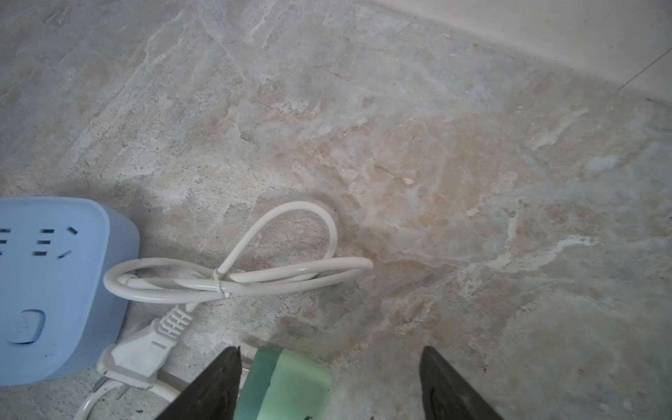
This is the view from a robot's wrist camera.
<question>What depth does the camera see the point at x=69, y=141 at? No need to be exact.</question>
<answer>about 19 centimetres</answer>
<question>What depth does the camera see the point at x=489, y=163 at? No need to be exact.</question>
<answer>about 20 centimetres</answer>
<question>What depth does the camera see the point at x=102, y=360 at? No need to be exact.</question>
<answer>about 12 centimetres</answer>
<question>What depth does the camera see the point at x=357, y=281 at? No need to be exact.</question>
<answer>about 17 centimetres</answer>
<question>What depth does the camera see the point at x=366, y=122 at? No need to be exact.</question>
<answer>about 21 centimetres</answer>
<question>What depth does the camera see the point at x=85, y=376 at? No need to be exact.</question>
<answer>about 15 centimetres</answer>
